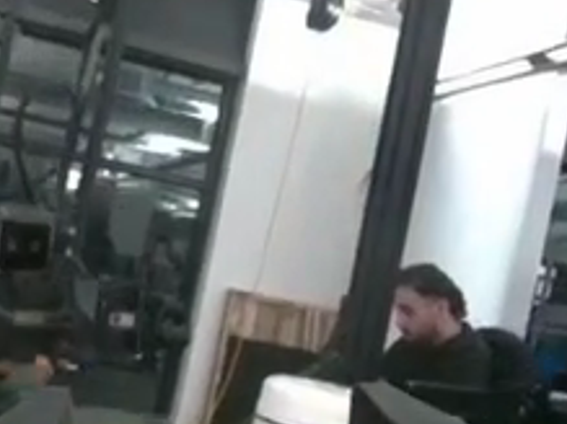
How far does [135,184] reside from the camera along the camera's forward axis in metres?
4.851

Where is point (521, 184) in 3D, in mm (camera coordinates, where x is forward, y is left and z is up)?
(4587, -1196, 130)

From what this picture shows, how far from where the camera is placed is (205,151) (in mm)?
4975

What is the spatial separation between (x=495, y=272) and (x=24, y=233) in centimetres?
414.5

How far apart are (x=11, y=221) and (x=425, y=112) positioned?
409 mm

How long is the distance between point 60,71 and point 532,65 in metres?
2.449

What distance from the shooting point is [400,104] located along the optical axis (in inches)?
32.44

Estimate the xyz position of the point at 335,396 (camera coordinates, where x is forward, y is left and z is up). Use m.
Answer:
(0.705, -0.041, -0.154)

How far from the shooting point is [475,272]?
4603mm

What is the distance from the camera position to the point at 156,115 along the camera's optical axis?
4917 millimetres

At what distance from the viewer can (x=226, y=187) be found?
4.815 metres

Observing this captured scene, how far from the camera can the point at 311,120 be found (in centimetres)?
497.0

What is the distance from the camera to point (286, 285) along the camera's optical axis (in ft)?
15.894

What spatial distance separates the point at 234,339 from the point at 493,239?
1456 mm

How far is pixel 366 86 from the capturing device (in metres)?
5.078

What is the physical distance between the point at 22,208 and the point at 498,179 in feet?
13.822

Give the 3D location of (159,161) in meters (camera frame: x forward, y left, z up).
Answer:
(4.899, 0.738, 0.294)

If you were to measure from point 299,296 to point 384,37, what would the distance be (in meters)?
1.600
